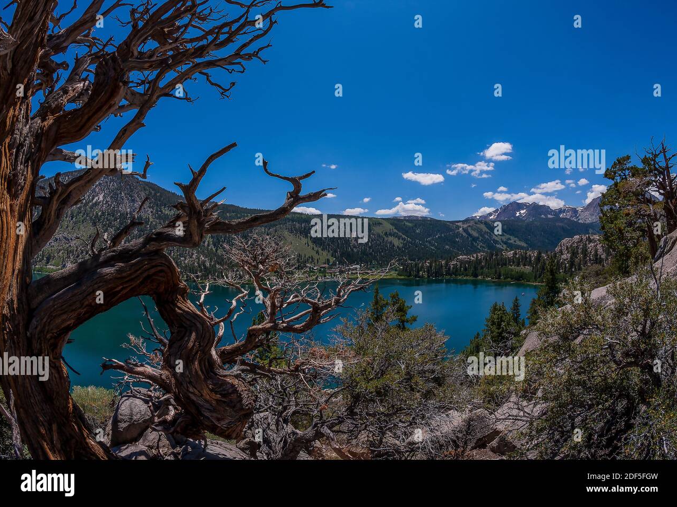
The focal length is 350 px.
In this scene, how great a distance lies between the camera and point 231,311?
573 cm

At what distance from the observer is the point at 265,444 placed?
8290 millimetres

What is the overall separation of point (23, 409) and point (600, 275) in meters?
47.0

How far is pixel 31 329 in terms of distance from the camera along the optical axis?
11.2 feet

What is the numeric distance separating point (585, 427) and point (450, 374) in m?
9.29

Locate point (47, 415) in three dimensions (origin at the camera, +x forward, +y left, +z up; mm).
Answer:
(3564, 2961, -1652)

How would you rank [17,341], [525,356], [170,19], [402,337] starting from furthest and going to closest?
[402,337]
[525,356]
[170,19]
[17,341]

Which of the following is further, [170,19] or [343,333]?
[343,333]

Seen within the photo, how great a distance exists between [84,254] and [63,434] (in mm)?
3368

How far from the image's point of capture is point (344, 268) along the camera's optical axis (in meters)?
7.00

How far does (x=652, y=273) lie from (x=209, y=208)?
8.33 metres

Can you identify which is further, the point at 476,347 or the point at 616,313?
the point at 476,347

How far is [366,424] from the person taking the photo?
999cm

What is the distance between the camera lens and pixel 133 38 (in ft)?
15.5

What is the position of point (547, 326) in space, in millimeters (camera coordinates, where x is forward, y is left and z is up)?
(7365, -4409, -1554)

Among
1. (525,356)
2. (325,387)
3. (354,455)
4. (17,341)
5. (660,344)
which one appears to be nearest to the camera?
(17,341)

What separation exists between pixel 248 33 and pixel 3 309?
15.5 feet

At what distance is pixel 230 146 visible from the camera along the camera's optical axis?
337 centimetres

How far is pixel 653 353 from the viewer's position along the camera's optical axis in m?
6.26

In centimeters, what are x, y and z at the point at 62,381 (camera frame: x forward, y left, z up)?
(369, 291, -135)

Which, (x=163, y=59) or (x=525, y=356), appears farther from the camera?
(x=525, y=356)

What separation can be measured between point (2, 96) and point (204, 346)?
10.9 ft

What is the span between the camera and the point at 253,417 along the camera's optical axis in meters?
9.10
